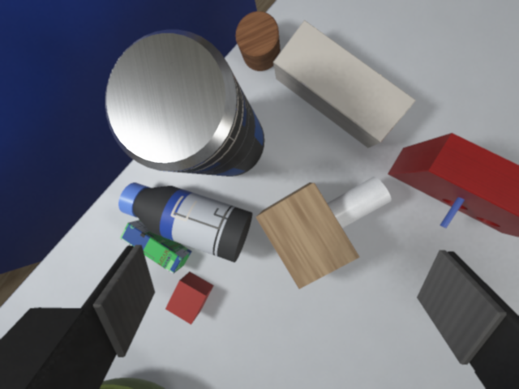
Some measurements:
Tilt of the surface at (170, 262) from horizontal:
0 deg
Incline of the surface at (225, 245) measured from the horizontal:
12 deg
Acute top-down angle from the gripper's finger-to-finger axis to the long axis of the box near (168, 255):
30 deg
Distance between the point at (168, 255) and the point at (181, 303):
2 inches
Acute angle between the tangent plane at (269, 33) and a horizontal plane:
0 deg
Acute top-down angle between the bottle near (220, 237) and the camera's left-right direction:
17 deg
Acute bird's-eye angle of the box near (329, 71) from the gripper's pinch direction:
37 deg
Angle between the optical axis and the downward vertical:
8 deg
